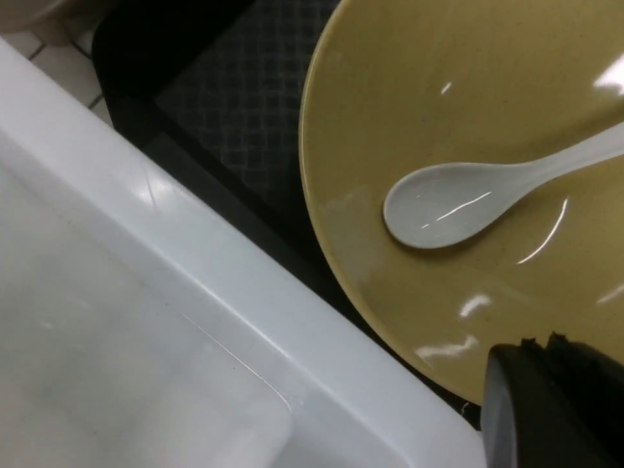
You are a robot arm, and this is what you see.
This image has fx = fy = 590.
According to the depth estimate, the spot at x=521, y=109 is 313 mm from the camera.
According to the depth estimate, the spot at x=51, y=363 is 286 mm from the camera.
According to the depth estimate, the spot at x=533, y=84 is 308 mm from the camera.
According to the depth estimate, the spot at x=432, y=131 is 311 mm from the camera.
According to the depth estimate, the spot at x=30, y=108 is 176 mm from the camera.
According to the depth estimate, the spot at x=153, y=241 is 171 mm from the camera.
